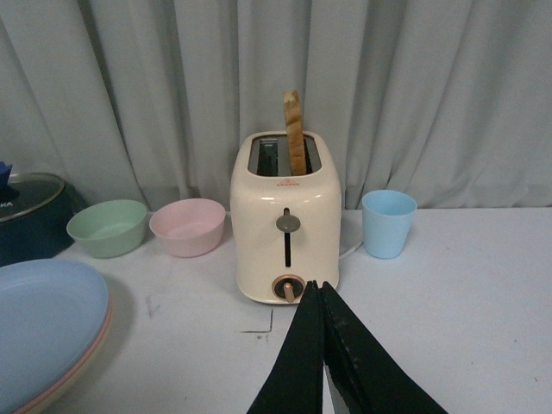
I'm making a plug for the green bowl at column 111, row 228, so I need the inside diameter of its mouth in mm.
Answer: 110
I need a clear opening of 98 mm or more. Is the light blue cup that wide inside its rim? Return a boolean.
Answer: False
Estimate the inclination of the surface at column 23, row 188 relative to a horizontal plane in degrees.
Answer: 1
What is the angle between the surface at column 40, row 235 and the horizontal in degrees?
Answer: 86
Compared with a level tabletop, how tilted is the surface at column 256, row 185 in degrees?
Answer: 5
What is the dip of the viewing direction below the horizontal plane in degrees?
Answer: 31
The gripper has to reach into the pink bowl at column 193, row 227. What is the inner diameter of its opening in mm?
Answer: 113
